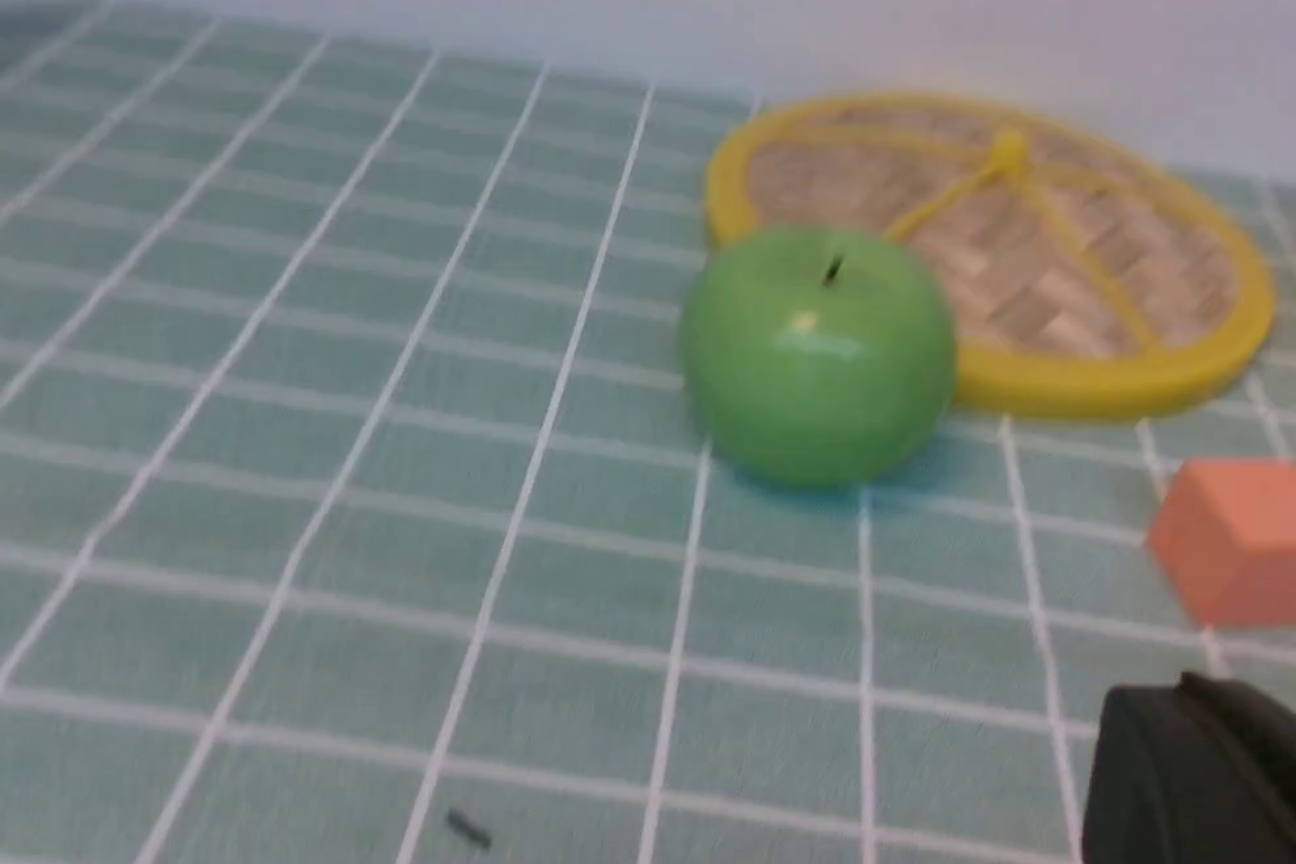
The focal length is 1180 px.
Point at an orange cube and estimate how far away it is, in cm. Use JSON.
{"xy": [1250, 541], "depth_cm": 30.7}
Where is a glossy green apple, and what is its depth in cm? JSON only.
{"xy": [818, 351], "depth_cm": 30.0}
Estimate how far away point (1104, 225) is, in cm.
43.4
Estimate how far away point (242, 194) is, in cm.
41.1
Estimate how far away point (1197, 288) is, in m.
0.430
